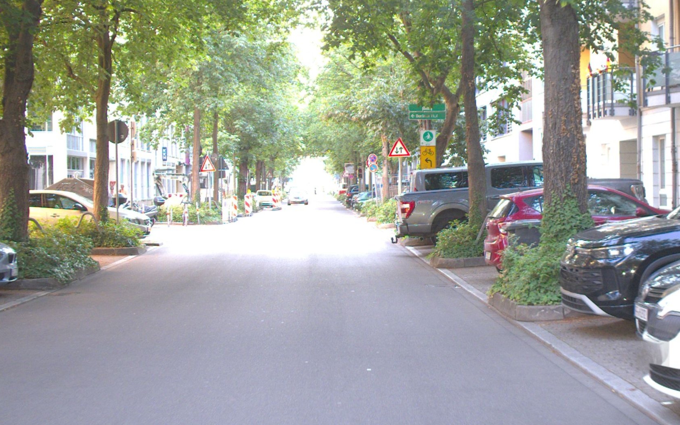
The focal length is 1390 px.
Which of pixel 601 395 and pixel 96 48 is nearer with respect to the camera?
pixel 601 395

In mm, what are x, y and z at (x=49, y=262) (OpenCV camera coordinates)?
(-4861, 839, 23342)

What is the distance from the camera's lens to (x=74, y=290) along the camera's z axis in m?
22.8

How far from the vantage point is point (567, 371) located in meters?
11.9

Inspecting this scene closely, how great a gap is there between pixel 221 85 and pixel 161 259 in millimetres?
27760

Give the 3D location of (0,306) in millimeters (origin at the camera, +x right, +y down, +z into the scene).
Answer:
(-4761, 1307, 19587)

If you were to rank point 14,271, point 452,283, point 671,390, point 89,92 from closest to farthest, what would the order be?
point 671,390 → point 14,271 → point 452,283 → point 89,92

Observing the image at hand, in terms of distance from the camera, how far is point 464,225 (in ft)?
92.6

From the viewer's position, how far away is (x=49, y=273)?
22.9 meters

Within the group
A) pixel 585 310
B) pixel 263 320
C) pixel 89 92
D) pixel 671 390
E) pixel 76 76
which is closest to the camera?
pixel 671 390

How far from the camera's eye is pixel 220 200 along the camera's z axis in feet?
241

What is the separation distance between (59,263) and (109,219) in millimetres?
10810

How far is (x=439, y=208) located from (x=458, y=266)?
17.1ft

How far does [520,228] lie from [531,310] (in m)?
4.08

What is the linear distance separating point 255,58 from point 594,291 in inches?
1846

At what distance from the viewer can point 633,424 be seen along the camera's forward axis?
30.5 ft

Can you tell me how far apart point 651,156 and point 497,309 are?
21346 mm

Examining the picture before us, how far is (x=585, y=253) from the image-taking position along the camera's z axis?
14069mm

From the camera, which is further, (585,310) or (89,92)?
(89,92)

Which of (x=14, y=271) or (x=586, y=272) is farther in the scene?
(x=14, y=271)

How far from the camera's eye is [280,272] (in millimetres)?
25258

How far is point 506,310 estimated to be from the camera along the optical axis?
17.9 metres

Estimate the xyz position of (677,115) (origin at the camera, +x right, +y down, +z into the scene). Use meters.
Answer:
(8.62, -2.46, 35.45)
